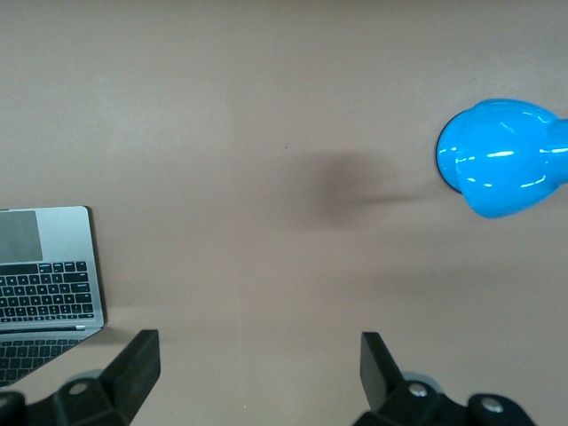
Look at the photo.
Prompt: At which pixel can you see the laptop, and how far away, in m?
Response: <44, 283>, 0.570 m

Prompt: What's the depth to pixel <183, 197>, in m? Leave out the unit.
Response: 0.558

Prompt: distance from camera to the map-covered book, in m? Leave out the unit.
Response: No map-covered book in this image

